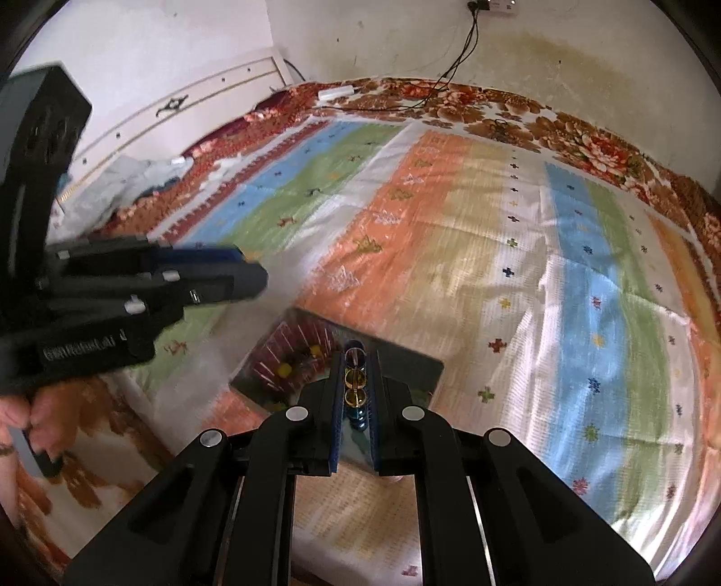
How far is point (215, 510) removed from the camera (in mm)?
45

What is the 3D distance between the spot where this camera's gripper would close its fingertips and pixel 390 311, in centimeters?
17.3

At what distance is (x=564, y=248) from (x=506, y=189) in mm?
166

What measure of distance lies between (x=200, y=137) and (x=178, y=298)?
1.037m

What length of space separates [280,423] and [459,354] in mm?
224

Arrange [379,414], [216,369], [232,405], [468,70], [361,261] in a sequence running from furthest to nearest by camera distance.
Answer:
[468,70], [361,261], [216,369], [232,405], [379,414]

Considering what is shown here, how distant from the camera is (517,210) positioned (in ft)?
1.289

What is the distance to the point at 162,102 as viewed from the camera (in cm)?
61.0

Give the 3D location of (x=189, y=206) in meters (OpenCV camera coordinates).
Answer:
(-0.370, -0.194, 0.498)

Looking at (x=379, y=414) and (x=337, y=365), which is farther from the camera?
(x=337, y=365)

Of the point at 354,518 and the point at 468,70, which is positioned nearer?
the point at 354,518

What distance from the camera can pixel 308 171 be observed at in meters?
0.513

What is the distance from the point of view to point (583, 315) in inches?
10.26

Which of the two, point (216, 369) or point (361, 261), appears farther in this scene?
point (361, 261)

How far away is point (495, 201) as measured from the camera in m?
0.410

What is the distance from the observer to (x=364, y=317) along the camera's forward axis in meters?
0.295

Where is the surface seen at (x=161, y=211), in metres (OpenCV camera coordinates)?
(-0.454, -0.194, 0.496)

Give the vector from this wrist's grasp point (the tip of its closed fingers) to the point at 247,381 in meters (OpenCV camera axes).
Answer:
(-0.086, 0.028, 0.061)

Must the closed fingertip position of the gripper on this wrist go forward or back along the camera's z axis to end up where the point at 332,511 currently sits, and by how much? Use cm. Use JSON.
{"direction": "forward", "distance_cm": 4.1}

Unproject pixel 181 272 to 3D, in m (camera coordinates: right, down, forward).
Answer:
(-0.068, -0.009, 0.091)

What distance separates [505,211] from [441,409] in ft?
1.098

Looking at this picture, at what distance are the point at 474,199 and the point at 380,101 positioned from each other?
0.635 meters

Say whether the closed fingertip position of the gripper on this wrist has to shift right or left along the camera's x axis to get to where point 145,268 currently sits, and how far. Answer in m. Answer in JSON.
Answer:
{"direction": "left", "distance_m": 0.112}

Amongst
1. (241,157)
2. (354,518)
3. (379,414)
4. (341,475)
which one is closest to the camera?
(379,414)

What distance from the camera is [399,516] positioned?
16.2cm

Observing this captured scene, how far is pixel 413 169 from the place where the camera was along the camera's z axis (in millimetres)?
492

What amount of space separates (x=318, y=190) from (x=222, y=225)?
18.0 centimetres
